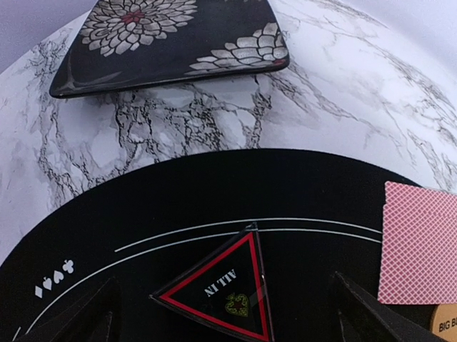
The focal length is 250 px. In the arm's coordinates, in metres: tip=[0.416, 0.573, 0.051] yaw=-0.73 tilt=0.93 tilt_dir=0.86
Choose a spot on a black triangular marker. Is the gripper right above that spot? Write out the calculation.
Black triangular marker: pixel (221, 293)
Spot straight below the gripper: (226, 292)
Gap right in the picture ≈ -0.002 m
Gap up in the picture ≈ -0.001 m
Picture right, in the arm's axes = (cos(yaw), sin(yaw)) = (cos(-0.73), sin(-0.73)) = (0.745, -0.667)
Picture up, in the arm's axes = (-sin(yaw), cos(yaw)) = (0.667, 0.745)
Move = gap right · picture right + gap up · picture up = -0.002 · (0.745, -0.667) + (-0.001) · (0.667, 0.745) = (-0.002, 0.001) m
New position = tip + move = (0.416, 0.573) + (-0.002, 0.001) = (0.414, 0.574) m
Length of the move = √((-0.002)² + 0.001²) = 0.002 m
Lined up (within 0.02 m)? 0.002 < 0.02, so yes
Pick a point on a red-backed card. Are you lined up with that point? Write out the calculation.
Red-backed card: pixel (419, 231)
Spot straight below the gripper: (226, 292)
Gap right in the picture ≈ 0.130 m
Gap up in the picture ≈ 0.021 m
Picture right, in the arm's axes = (cos(yaw), sin(yaw)) = (cos(-0.73), sin(-0.73)) = (0.745, -0.667)
Picture up, in the arm's axes = (-sin(yaw), cos(yaw)) = (0.667, 0.745)
Move = gap right · picture right + gap up · picture up = 0.130 · (0.745, -0.667) + 0.021 · (0.667, 0.745) = (0.111, -0.071) m
New position = tip + move = (0.416, 0.573) + (0.111, -0.071) = (0.527, 0.502) m
Length of the move = √(0.111² + (-0.071)²) = 0.132 m
Lined up (within 0.02 m)? 0.132 ≥ 0.02, so no
